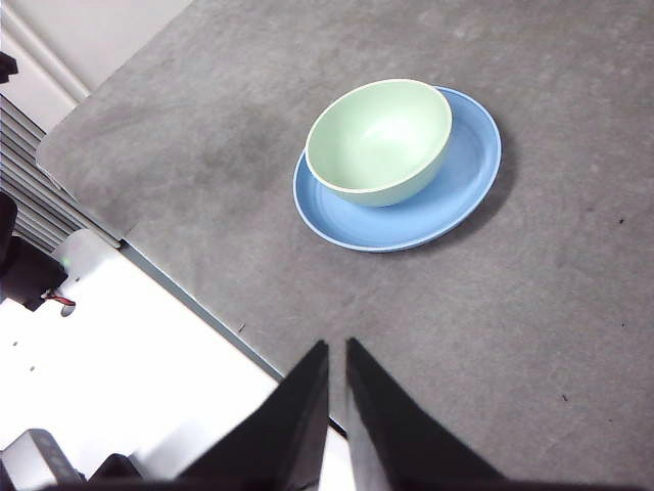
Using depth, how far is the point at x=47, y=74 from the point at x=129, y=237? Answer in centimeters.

104.6 cm

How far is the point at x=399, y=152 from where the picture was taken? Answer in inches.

17.9 in

